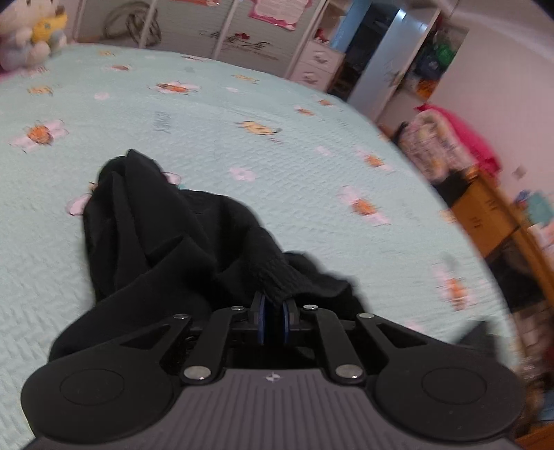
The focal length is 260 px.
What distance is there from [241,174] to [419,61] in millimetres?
2806

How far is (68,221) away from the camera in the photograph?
27.3 cm

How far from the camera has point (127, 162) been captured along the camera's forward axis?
0.720 feet

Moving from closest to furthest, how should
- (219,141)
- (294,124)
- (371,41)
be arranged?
1. (219,141)
2. (294,124)
3. (371,41)

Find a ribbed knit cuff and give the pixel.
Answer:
[277,277]

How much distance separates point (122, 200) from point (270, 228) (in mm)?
255

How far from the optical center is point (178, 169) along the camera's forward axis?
0.433m

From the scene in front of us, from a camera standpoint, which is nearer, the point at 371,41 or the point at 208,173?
the point at 208,173

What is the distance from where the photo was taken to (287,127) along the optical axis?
75.9cm

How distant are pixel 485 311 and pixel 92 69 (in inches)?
60.77

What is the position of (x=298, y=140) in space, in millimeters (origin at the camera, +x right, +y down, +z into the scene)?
(72, -274, 717)

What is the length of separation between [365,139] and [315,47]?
1485 mm

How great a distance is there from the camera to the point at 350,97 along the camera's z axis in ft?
9.725

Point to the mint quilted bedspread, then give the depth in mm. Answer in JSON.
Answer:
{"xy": [312, 145], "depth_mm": 730}

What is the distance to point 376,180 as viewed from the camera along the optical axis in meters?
0.756

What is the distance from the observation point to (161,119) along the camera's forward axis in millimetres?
529

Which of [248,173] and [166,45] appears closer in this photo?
[248,173]

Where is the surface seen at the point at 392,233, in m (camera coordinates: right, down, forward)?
(0.284, -0.003, 0.572)

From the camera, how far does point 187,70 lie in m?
0.873
